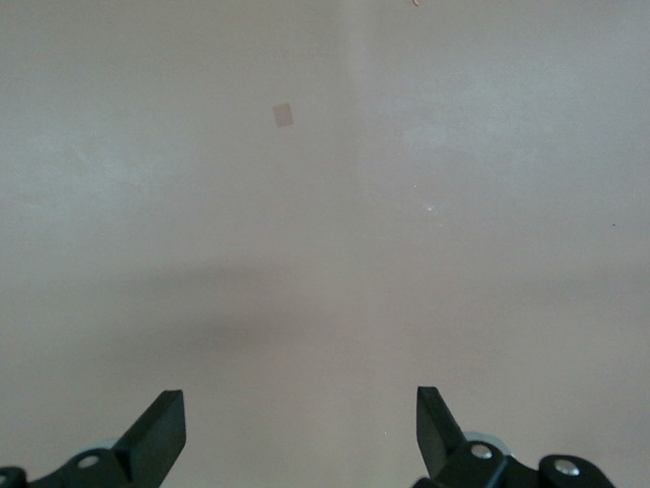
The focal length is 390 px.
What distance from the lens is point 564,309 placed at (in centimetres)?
58.8

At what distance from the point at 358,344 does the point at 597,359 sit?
37.0cm

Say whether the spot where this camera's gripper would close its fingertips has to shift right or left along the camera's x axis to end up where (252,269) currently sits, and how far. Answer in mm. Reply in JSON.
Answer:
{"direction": "left", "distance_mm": 102}

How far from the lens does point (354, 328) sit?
59.8 centimetres

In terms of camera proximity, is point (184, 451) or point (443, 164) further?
point (184, 451)

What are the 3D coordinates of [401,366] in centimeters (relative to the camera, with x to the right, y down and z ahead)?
(11.4, 18.3, 60.8)

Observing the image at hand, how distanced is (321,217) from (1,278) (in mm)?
494

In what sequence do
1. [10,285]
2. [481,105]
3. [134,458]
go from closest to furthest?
[134,458], [481,105], [10,285]

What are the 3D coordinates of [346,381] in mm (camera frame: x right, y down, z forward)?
(29, 208, 614)

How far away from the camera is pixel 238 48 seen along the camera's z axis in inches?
20.91

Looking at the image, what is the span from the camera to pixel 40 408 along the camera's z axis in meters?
0.628

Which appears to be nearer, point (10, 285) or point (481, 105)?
point (481, 105)

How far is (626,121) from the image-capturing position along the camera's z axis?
1.774 feet

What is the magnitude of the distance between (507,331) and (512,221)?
16.9 cm

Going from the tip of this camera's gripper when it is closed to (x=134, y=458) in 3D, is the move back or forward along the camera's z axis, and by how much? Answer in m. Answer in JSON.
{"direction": "back", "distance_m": 0.050}

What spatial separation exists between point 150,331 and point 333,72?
468mm

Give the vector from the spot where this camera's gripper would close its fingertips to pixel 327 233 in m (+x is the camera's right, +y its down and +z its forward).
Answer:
(0.009, -0.084, 0.409)

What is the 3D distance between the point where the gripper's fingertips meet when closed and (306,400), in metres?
0.490

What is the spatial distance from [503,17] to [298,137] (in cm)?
31.7

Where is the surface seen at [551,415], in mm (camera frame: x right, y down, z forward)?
(355, 264, 618)

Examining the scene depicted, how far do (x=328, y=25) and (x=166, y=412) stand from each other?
0.531 meters

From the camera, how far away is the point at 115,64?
1.761 feet

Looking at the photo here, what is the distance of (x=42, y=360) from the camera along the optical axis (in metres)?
0.614

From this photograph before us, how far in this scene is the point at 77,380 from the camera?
62.0 centimetres

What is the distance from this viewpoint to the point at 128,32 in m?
0.529

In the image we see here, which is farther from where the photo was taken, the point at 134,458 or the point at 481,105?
the point at 481,105

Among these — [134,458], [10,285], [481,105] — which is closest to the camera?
[134,458]
